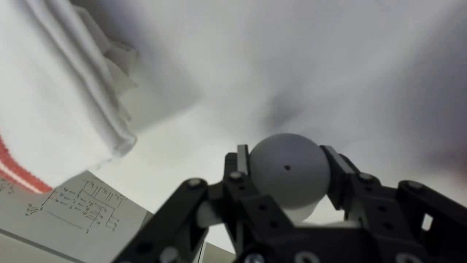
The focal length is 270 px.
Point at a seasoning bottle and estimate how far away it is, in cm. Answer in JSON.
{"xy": [290, 174], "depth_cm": 15.4}
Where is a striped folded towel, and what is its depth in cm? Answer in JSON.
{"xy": [54, 102], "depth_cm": 13.5}
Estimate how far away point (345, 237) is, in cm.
9.1
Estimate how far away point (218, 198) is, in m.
0.117
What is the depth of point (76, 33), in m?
0.122
